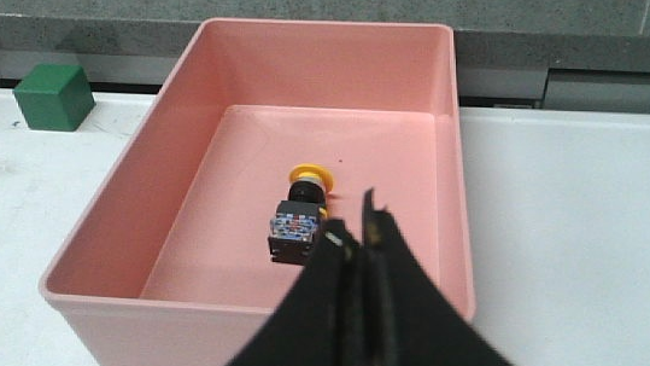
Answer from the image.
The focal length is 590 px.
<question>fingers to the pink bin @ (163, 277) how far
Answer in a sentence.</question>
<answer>Measured from the fingertips, the pink bin @ (163, 277) is 377 mm away.</answer>
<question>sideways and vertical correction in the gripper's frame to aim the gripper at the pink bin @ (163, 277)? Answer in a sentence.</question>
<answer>Aligning the claw with the pink bin @ (163, 277) in the gripper frame takes 145 mm to the left and 212 mm down.</answer>
